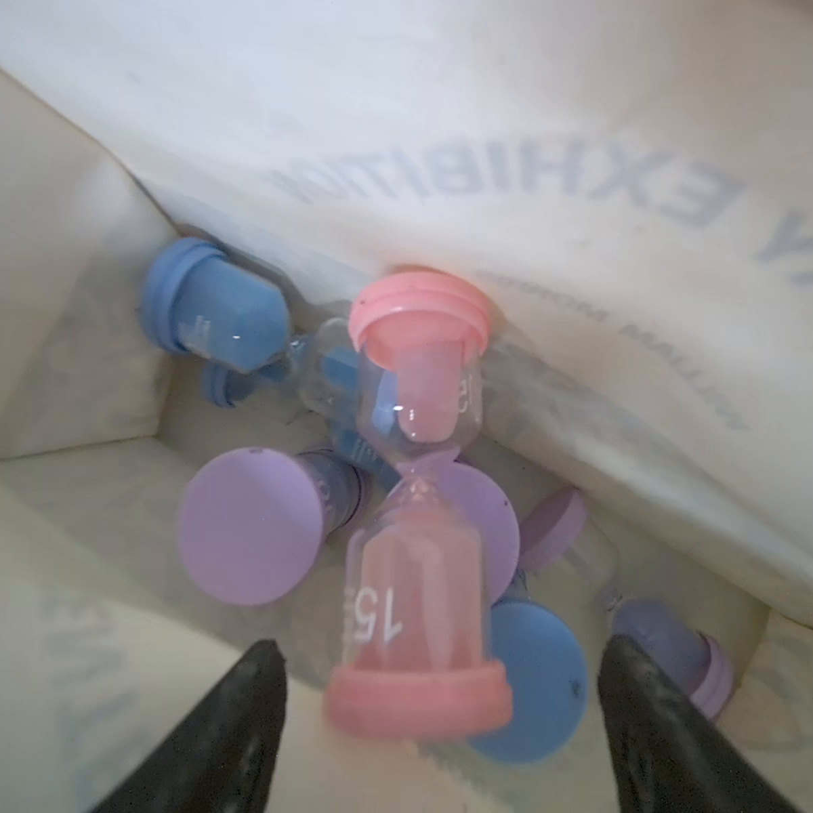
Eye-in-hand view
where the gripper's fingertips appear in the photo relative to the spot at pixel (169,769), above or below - above
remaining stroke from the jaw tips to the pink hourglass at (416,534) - 18 mm
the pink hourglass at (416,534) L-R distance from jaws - left: 6 mm
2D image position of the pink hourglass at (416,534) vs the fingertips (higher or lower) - higher
